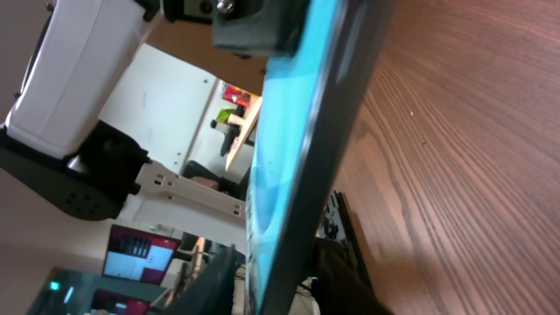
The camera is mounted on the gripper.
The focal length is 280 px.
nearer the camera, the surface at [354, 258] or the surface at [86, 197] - The surface at [86, 197]
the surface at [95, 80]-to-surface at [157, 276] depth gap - 145.5 cm
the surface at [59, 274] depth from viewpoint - 336.0 cm
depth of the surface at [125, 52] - 23.4 cm
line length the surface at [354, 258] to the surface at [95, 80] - 40.7 cm
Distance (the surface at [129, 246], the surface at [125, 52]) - 157.9 cm
